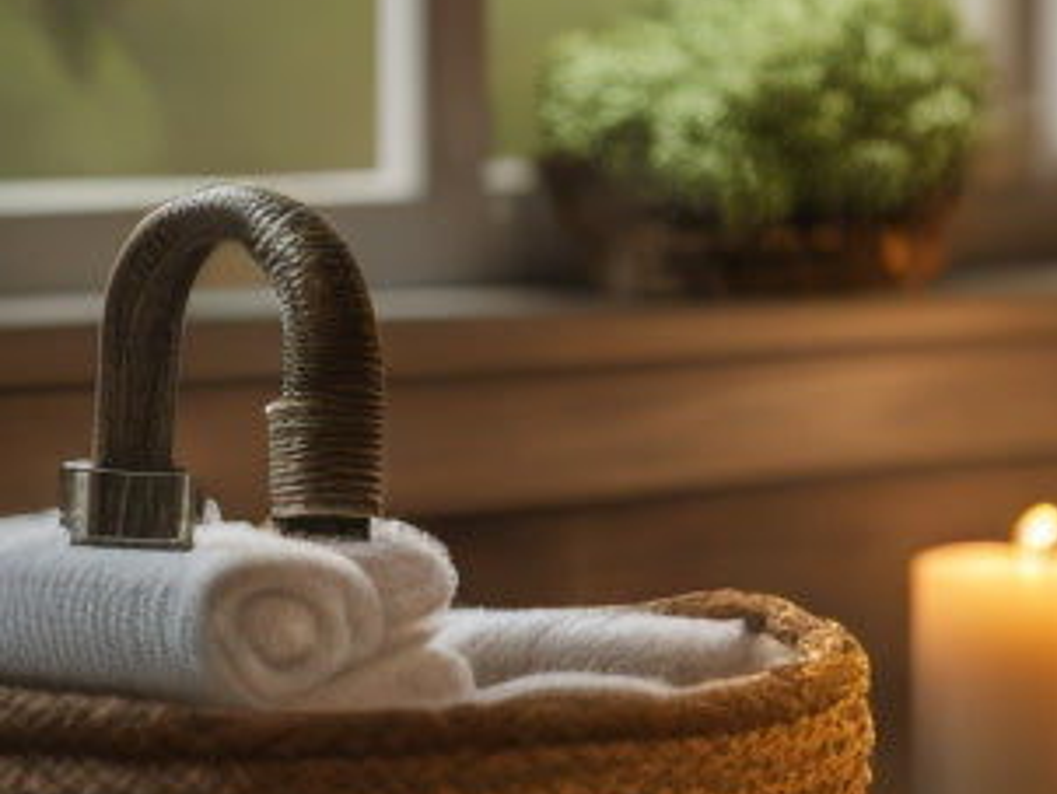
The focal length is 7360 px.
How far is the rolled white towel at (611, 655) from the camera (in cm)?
161.0
